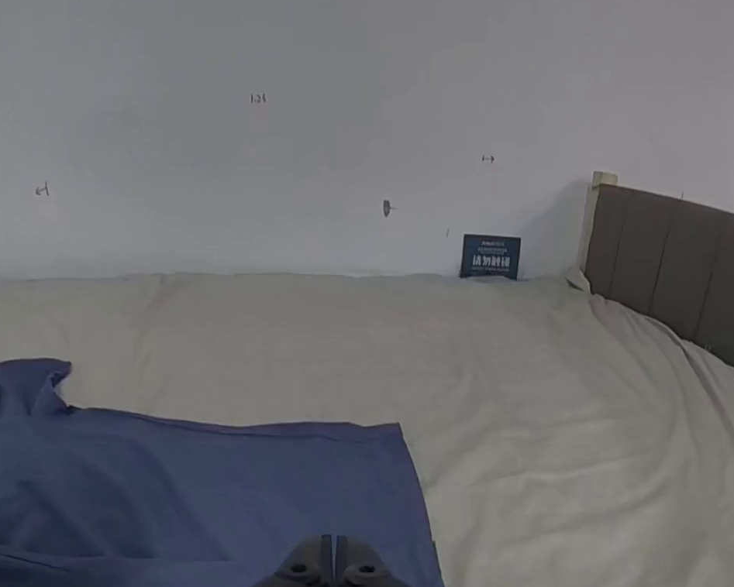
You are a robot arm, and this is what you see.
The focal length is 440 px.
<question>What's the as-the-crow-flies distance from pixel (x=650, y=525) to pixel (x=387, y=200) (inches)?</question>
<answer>38.4 in</answer>
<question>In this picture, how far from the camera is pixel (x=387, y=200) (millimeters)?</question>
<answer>1164 mm</answer>
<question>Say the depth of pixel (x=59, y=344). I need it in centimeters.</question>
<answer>63.5 cm</answer>
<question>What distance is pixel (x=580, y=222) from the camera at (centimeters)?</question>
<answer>123.9 cm</answer>
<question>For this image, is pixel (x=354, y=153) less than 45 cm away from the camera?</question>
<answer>no</answer>
